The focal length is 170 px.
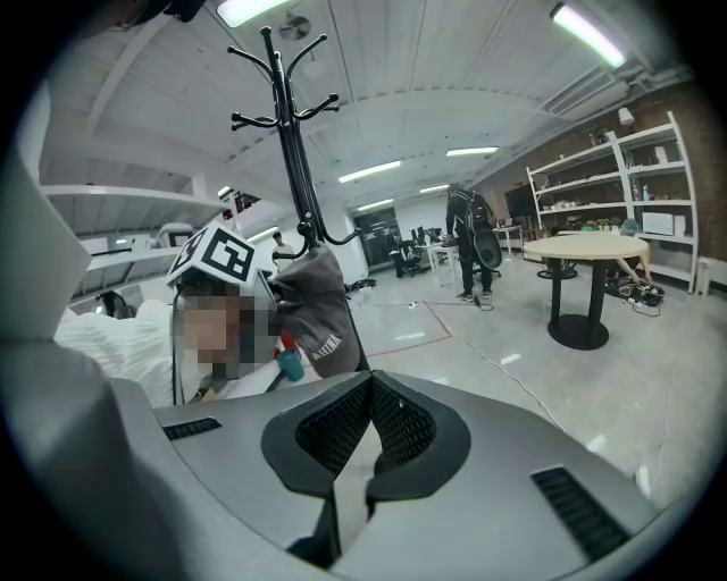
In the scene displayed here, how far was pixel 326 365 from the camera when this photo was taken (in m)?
0.29

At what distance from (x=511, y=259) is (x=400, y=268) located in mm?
2822

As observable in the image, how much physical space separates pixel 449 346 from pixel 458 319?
496mm

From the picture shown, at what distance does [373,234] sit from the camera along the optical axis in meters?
4.83

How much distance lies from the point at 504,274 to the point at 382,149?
10.547ft

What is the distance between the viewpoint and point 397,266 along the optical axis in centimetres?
473.3

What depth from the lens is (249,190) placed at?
7.275ft

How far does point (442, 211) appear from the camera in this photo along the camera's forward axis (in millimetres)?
4417

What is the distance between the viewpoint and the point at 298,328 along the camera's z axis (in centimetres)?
26.9

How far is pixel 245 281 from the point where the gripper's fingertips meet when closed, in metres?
0.15

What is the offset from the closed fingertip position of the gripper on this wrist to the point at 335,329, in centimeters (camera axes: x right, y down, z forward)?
(-6.0, 2.4, 20.3)

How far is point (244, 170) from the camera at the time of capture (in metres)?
2.00

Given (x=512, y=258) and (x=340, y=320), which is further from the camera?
(x=512, y=258)

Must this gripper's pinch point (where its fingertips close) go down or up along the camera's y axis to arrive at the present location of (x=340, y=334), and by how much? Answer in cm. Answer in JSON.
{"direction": "down", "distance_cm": 3.3}

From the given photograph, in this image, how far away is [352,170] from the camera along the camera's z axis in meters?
3.31

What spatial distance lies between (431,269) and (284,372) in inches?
162.97

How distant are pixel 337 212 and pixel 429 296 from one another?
3537 millimetres

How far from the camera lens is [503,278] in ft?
7.88

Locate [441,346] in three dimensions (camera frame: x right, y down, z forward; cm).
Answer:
(63.0, 52.8, 143.6)

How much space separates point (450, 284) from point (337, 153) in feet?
10.18

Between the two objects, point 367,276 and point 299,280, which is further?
point 367,276

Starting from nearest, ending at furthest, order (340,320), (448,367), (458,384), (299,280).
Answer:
(299,280), (340,320), (458,384), (448,367)

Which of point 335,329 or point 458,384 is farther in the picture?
point 458,384

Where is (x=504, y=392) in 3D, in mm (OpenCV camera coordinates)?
(807, 629, 782)

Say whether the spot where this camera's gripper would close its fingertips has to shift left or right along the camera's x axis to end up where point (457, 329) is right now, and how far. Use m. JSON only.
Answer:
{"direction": "right", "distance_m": 0.875}

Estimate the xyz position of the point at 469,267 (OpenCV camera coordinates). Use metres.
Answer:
(1.281, -0.276, 2.044)

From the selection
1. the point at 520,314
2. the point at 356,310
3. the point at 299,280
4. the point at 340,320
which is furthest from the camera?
the point at 356,310
